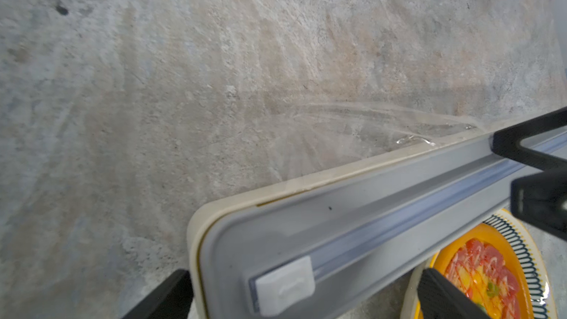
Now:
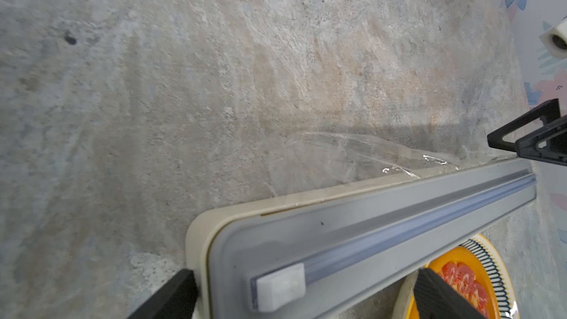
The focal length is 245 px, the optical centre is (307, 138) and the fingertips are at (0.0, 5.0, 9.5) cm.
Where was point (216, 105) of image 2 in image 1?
[217, 82]
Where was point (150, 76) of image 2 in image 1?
[146, 50]
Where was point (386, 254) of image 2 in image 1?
[404, 236]
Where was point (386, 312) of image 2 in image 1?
[398, 312]
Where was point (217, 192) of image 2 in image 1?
[217, 176]
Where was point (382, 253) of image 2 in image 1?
[400, 236]
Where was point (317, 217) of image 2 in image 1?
[324, 201]
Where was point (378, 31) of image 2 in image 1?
[398, 8]
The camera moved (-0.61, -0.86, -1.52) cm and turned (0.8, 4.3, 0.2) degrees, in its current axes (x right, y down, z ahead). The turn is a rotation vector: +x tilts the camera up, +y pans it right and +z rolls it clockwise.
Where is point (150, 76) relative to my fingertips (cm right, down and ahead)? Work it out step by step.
In image 1: (146, 50)
Lens distortion: small
With the camera's turn undone = (146, 50) rotated by (-0.8, -4.3, -0.2) degrees = (119, 50)
Disparity in x = 119 - 150 = -31 px
Pixels from centre = 119 - 307 = -188 px
Depth = (focal length × move right - pixels from centre × move ahead) / disparity = (245 × (-0.61) - (-188) × (-1.52)) / (-31) = (-149.45 - 285.76) / (-31) = -435.21 / (-31) = 14.0 cm
Right of the camera ≈ -9.0 cm
Down from the camera ≈ -3.3 cm
From the fingertips = (right, down, depth) - fingertips = (-9.0, -3.3, 14.0) - (0.0, 5.0, 9.5) = (-9.0, -8.3, 4.5) cm
Would closing now pinch that exact spot? no
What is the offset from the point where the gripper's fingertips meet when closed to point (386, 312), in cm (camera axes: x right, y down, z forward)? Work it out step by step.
In image 1: (398, 312)
Lens distortion: small
With the camera's turn undone = (398, 312) rotated by (-0.8, -4.3, -0.2) degrees = (379, 313)
Disparity in x = 379 - 386 = -7 px, too small to triangulate
Depth by eye ≈ 20.7 cm
Right of the camera ≈ 6.7 cm
Down from the camera ≈ 13.8 cm
From the fingertips = (right, down, depth) - fingertips = (6.7, 13.8, 20.7) - (0.0, 5.0, 9.5) = (6.7, 8.8, 11.2) cm
Would closing now pinch that exact spot? no
